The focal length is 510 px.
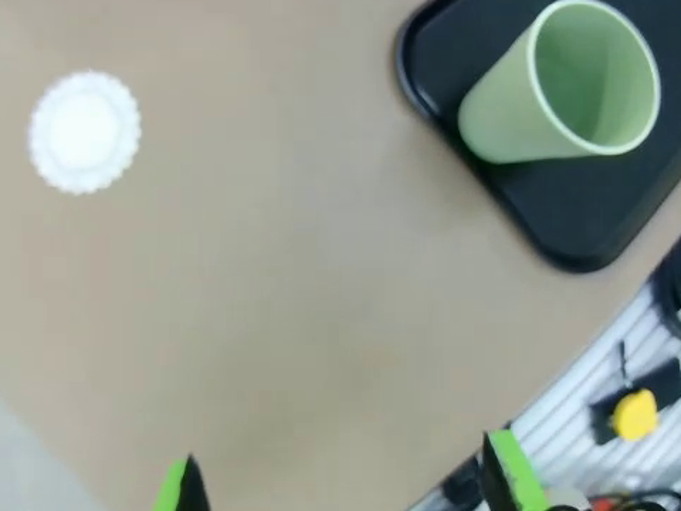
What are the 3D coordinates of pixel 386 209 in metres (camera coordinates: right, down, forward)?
(0.035, -0.035, 0.395)

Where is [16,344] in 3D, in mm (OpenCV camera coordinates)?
(-277, 76, 379)

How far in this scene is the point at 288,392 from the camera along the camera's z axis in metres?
0.399

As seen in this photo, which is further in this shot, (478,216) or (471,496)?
(471,496)

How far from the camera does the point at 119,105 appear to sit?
0.372 meters

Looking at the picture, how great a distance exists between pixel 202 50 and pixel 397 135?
0.168 m

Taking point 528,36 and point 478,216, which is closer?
point 528,36

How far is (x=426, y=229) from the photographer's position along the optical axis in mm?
399

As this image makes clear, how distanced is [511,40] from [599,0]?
0.112m

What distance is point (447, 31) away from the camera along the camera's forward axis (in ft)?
1.272

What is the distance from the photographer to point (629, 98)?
269mm

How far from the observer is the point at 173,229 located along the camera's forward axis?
1.256ft

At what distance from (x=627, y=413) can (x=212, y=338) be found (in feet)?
1.627

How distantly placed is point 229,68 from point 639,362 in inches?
23.06

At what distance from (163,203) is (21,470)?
391 millimetres

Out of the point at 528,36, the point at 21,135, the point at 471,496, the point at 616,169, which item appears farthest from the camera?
the point at 471,496

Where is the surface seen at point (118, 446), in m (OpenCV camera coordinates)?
(-0.188, 0.162, 0.391)

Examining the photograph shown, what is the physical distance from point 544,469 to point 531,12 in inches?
20.49

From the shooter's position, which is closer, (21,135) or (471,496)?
(21,135)

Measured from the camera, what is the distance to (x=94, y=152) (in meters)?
0.372

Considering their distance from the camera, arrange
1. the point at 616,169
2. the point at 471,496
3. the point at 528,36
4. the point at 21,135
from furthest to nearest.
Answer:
the point at 471,496
the point at 616,169
the point at 21,135
the point at 528,36

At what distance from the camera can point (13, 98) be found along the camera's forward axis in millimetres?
363

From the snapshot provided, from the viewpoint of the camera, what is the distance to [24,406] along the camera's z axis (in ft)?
1.260
